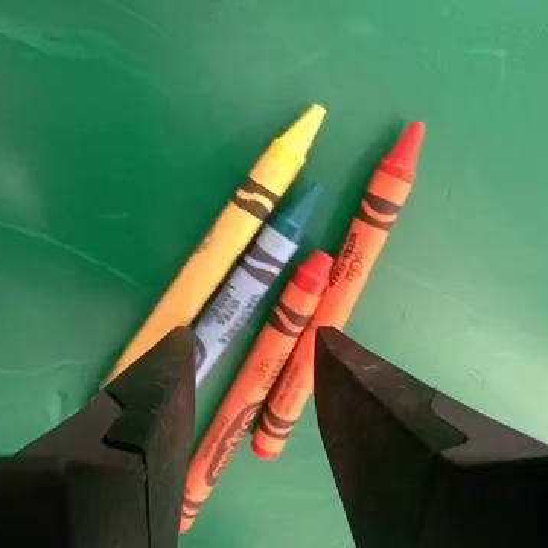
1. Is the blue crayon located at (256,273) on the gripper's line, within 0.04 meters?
yes
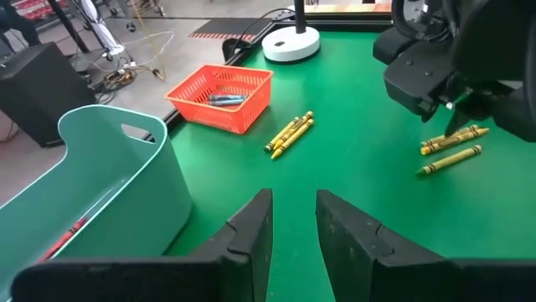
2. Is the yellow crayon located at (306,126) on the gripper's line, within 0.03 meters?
no
